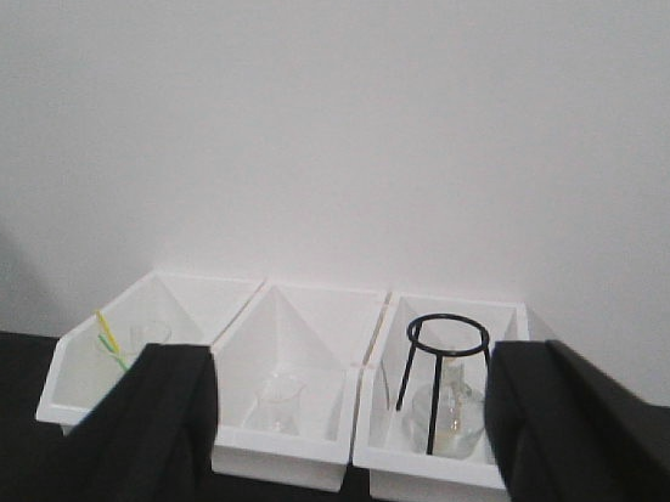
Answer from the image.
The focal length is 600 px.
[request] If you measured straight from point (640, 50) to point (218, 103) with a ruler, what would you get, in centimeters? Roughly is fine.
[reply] Around 45 cm.
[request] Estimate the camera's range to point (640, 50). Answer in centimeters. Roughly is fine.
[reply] Maybe 58 cm.
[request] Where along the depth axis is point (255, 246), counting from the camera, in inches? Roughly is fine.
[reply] Approximately 30 in.
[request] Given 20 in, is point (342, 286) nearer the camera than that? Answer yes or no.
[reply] No
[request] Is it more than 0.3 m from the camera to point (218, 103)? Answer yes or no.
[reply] Yes
